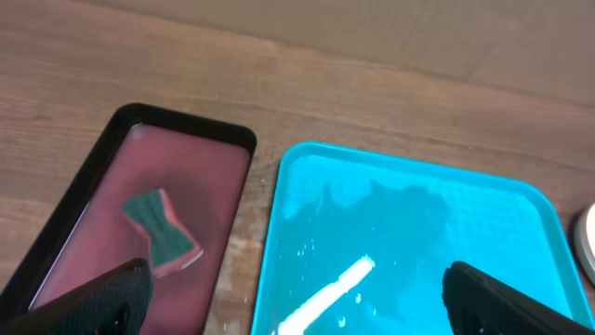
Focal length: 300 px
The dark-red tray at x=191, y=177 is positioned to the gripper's left.
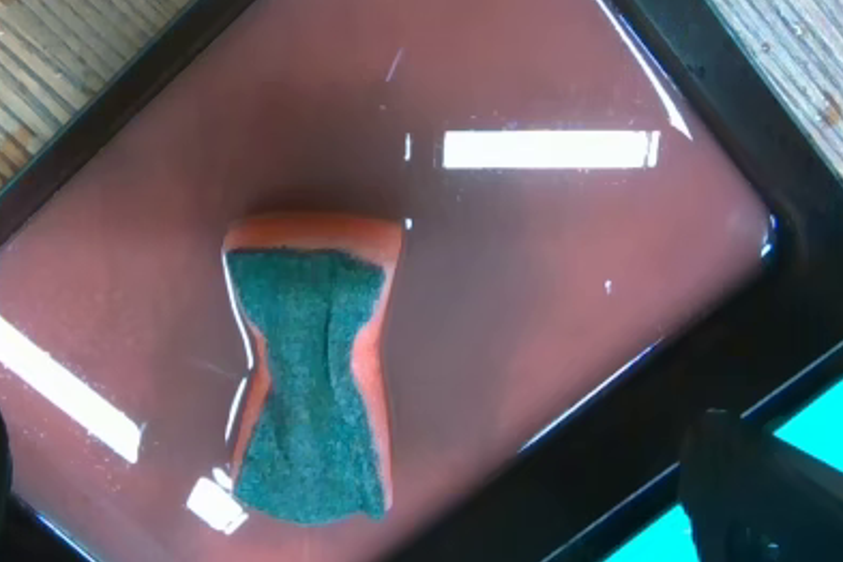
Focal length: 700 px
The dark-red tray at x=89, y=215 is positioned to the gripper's left.
